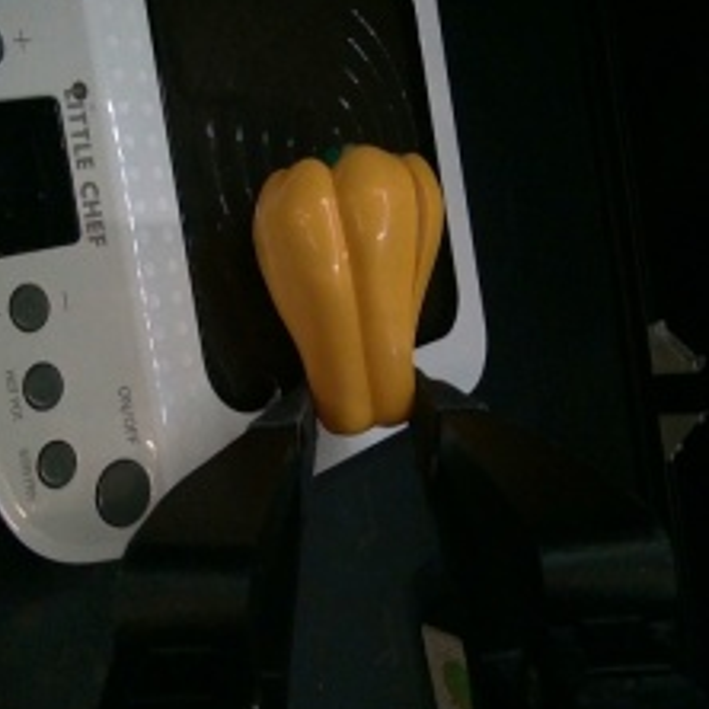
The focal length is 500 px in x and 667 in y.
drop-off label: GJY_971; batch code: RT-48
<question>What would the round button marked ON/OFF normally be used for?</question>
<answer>It is used to switch the toy on or off.</answer>
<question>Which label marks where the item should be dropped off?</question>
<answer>GJY_971</answer>
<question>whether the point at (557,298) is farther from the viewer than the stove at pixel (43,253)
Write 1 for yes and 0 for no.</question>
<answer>1</answer>
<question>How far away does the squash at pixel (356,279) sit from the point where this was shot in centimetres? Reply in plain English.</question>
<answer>In this image, the depth of the squash at pixel (356,279) is roughly 12.6 centimetres.</answer>
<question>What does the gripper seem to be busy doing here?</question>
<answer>picking up or placing a toy vegetable</answer>
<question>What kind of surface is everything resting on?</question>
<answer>a dark, flat surface</answer>
